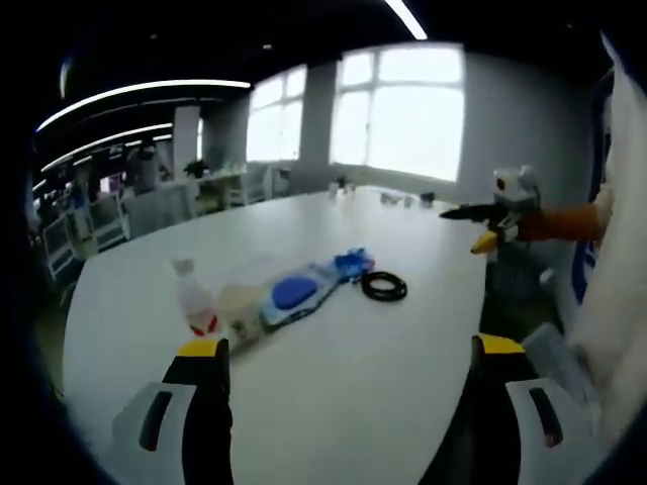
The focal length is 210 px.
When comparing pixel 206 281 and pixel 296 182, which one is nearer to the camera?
pixel 206 281

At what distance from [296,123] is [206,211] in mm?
2429

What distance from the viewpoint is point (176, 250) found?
0.580m

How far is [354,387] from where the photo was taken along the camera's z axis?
10.40 inches

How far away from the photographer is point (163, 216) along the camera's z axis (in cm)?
94.9

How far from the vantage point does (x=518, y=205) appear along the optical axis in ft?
0.886

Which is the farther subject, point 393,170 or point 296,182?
point 296,182

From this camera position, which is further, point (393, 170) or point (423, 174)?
point (393, 170)

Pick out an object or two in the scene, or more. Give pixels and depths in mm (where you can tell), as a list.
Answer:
- water bottle [192, 306]
- paper cup [240, 303]: 291 mm
- blue pouch [353, 265]: 571 mm

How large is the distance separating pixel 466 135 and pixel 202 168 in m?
3.565

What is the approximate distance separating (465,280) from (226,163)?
395.1 cm

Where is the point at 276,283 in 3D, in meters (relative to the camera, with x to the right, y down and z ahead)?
(-0.151, 0.076, 0.460)

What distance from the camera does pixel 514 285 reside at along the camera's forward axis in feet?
3.828

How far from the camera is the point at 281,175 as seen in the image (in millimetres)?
2865

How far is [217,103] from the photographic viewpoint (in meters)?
3.995

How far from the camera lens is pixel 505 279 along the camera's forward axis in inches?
47.95

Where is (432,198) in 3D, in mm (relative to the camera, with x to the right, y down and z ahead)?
(702, -405, 1581)

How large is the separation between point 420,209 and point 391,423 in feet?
4.162
